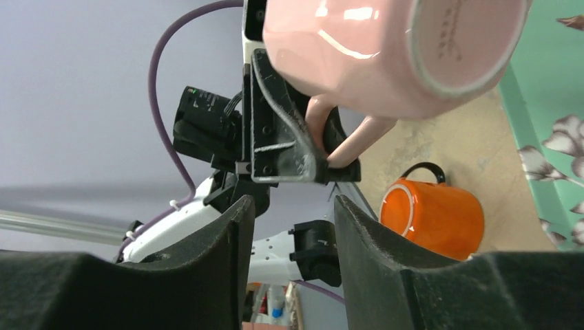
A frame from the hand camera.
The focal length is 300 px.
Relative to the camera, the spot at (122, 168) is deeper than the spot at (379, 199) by 5.5 inches.
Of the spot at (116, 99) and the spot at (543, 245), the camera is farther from the spot at (116, 99).
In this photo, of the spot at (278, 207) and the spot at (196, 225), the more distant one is the spot at (278, 207).
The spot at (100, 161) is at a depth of 26.8 inches.
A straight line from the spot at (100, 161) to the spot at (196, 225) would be 18.2 inches long.
